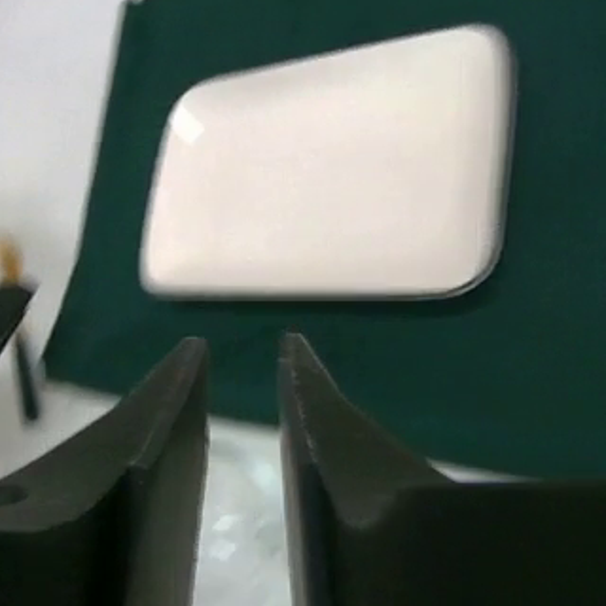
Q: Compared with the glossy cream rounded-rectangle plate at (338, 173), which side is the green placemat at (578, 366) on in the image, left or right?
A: right
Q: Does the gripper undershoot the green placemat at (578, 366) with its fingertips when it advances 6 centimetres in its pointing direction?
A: yes
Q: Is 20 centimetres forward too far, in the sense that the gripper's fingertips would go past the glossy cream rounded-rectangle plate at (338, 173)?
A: no
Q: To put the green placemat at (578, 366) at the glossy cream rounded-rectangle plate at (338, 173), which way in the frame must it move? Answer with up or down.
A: up
